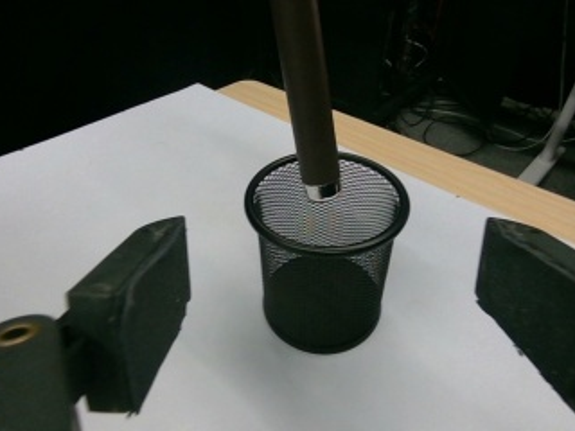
- How far is the surface at 223,200 from where the picture was taken?
- 37 centimetres
- What's the distance to the surface at 412,123 from the camera position?
- 177 centimetres
- Determine whether the surface at 518,196 is located at a distance greater than 90 centimetres from the camera.
- no
- How far does the surface at 284,275 lie from the point of view of this shot?
- 21 centimetres
- Find the depth of the surface at 79,268.
- 31 centimetres
- Which object, the surface at 193,56 or the surface at 351,343, has more distance to the camera?
- the surface at 193,56
